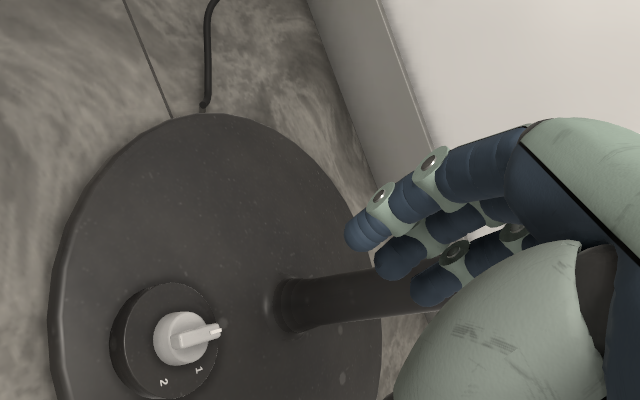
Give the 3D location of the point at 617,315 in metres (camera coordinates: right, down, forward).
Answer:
(0.036, 0.014, 0.067)

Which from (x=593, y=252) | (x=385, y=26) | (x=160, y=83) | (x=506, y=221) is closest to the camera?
(x=593, y=252)

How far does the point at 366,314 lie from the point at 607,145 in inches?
11.36

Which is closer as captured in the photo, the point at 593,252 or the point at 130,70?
the point at 593,252

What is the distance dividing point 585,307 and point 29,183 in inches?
13.37

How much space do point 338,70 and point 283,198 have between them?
211 millimetres

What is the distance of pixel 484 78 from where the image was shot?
1.783 ft

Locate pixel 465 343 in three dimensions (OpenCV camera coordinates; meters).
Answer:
(0.021, 0.020, 0.079)

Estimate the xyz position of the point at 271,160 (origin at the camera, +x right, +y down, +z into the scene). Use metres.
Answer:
(-0.041, -0.034, 0.479)

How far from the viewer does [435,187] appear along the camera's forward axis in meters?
0.149

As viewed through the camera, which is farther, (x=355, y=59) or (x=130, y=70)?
(x=355, y=59)

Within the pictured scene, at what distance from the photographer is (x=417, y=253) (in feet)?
0.573

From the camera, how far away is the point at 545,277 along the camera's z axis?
7.6cm

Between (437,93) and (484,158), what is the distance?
0.463 meters

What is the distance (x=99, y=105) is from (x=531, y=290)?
36.9 centimetres

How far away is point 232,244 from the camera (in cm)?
40.8

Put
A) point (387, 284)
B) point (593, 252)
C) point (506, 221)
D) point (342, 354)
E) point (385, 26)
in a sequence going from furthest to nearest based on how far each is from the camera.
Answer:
point (385, 26) → point (342, 354) → point (387, 284) → point (506, 221) → point (593, 252)

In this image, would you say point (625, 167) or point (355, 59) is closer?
point (625, 167)

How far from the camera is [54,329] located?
1.049 ft

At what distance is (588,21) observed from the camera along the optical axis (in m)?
0.481

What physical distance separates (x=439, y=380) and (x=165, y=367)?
0.953 feet

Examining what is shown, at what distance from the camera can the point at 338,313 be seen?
378 millimetres

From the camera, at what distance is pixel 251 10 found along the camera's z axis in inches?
21.23
